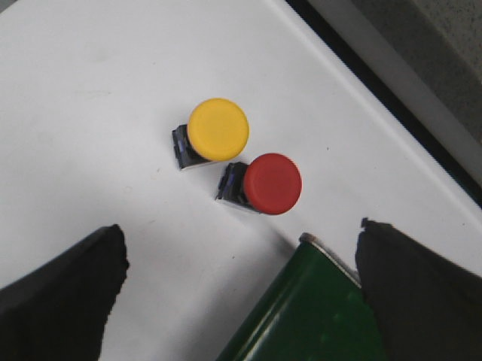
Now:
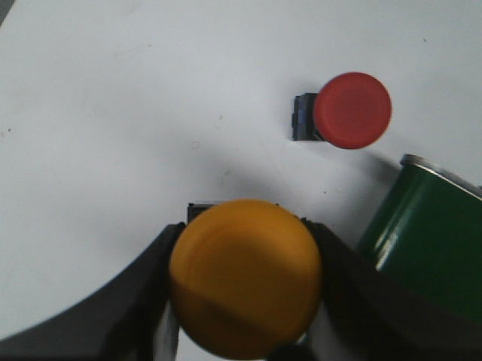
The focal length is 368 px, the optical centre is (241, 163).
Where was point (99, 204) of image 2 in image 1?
[10, 227]
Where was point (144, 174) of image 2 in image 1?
[68, 205]
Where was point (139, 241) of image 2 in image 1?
hidden
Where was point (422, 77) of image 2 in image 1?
[323, 176]
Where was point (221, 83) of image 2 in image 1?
[164, 141]
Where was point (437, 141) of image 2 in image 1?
[327, 229]
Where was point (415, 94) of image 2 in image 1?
[316, 188]
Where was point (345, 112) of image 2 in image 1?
[268, 183]
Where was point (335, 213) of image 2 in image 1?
[239, 276]
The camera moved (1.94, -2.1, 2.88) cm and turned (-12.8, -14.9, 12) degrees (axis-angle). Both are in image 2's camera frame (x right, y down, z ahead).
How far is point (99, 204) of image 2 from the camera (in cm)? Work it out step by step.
Same point in image 1: (10, 227)
Lens distortion: small
Without the rotation = (10, 227) rotated by (12.8, 14.9, -12) degrees = (138, 173)
Shift in x = 138 - 99 = 39 px
Pixels from centre = 138 - 241 = -103 px
Depth = (focal length * move right - pixels from centre * move ahead) / shift = (368 * 1.94 - (-103) * 2.88) / 39 = (713.92 - (-296.64)) / 39 = 1010.56 / 39 = 25.9 cm
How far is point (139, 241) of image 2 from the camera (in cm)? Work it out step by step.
Same point in image 1: hidden, so can't triangulate
Depth by eye: about 25.2 cm
